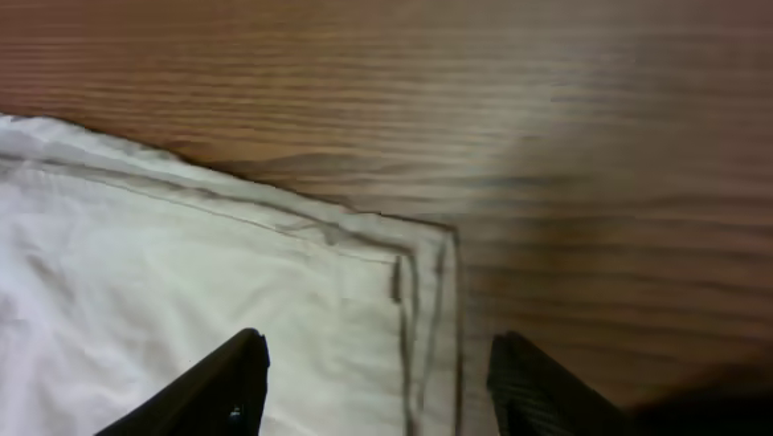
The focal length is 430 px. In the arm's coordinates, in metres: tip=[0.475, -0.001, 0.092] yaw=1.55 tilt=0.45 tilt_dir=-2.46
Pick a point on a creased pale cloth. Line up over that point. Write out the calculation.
Creased pale cloth: at (135, 255)
Spot straight below the gripper: (445, 256)
Gap right in the image: about -0.182 m
Gap up in the image: about -0.014 m
Image right, in the arm's axes = (cos(yaw), sin(yaw)) = (cos(1.55), sin(1.55)) = (0.021, 1.000)
Image up, in the arm's axes = (-sin(yaw), cos(yaw)) = (-1.000, 0.021)
Move = gap right * image right + gap up * image up = -0.182 * (0.021, 1.000) + (-0.014) * (-1.000, 0.021) = (0.010, -0.182) m
New position = tip + move = (0.475, -0.001) + (0.010, -0.182) = (0.485, -0.183) m
Distance to move = sqrt(0.010^2 + (-0.182)^2) = 0.182 m
Lined up before the move (within 0.02 m)? 0.182 >= 0.02, so no
